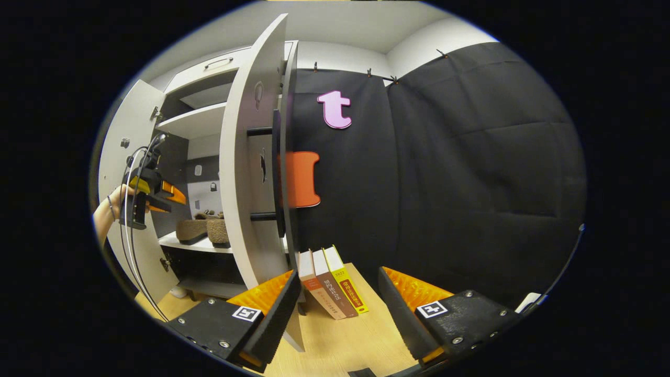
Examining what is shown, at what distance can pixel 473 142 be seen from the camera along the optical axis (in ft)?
1.651

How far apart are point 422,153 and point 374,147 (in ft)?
0.897

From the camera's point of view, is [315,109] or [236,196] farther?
[315,109]

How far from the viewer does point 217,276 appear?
1.441ft

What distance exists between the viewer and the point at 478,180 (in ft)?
1.680

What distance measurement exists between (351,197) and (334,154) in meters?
0.269

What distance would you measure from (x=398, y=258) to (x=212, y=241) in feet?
3.300

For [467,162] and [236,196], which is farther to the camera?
[467,162]

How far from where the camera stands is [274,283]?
0.117 meters

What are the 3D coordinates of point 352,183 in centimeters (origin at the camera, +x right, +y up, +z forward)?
(8.6, 5.3, 85.8)

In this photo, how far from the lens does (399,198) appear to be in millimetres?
943

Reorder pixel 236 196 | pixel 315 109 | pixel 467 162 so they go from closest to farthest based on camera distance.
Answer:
1. pixel 236 196
2. pixel 467 162
3. pixel 315 109

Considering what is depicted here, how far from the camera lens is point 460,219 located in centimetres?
58.8

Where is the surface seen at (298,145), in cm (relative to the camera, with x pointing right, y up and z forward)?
(-18.6, 26.8, 78.9)

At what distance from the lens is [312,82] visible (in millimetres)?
794

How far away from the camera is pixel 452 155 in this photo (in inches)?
24.56

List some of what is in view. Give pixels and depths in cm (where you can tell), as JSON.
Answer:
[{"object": "desk", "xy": [339, 340]}, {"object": "books", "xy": [330, 285], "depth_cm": 38.3}]

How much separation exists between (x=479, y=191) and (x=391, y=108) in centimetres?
81.3
